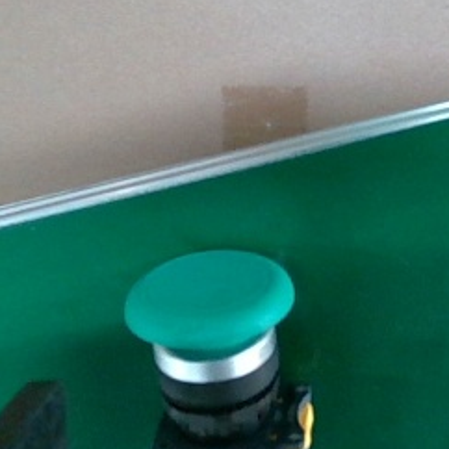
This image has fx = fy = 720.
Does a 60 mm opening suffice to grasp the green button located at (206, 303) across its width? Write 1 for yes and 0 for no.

1

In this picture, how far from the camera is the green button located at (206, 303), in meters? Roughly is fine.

Approximately 0.17 m.

